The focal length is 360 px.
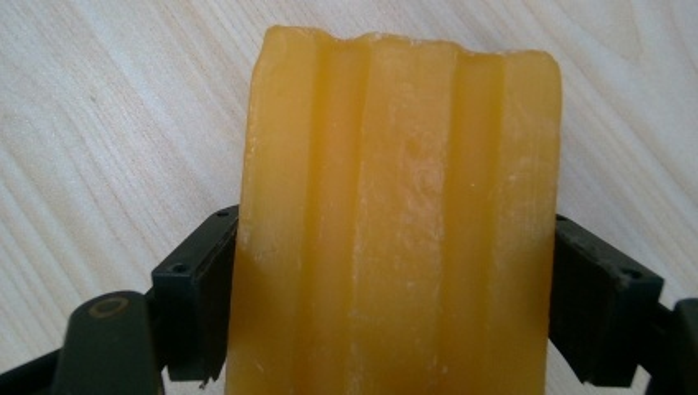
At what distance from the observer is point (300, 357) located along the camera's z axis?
0.070 meters

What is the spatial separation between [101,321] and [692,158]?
0.163m

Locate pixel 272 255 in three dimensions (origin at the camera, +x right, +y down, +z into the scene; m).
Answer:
(-0.015, 0.012, 0.070)

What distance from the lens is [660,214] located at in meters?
0.113

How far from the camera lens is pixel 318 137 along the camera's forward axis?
72 mm

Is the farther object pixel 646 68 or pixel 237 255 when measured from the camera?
pixel 646 68

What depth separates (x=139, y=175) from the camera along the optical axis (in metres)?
0.106

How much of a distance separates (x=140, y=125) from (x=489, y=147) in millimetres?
97

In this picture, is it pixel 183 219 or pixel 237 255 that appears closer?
pixel 237 255

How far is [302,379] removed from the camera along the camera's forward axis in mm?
70

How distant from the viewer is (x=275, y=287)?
0.070 metres

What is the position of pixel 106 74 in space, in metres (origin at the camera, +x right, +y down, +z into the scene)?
(-0.072, -0.036, 0.105)

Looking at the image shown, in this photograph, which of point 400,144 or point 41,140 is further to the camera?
point 41,140

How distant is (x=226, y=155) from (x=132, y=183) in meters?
0.029

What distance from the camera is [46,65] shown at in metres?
0.104

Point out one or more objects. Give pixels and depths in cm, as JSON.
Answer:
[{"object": "orange block", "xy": [395, 223], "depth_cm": 7.0}]

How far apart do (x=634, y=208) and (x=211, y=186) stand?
0.132 meters

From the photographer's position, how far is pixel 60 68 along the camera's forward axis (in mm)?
105
